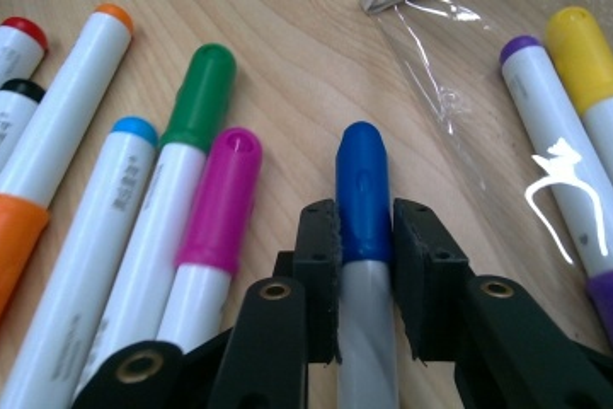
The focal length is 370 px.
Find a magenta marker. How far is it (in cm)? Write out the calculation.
Location: (206, 259)
Opposite edges: (186, 231), (239, 248)
Size in pixels = sqrt((239 - 186)**2 + (248 - 231)**2) = 56 px
True size ~ 1.5 cm
Depth = focal length * true size / size in pixels = 370 * 1.5 / 56 = 9.9 cm
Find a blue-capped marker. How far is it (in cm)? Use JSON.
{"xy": [366, 370], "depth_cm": 7.7}
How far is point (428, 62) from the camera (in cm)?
14.7
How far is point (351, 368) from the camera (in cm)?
7.8
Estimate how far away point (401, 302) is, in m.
0.08
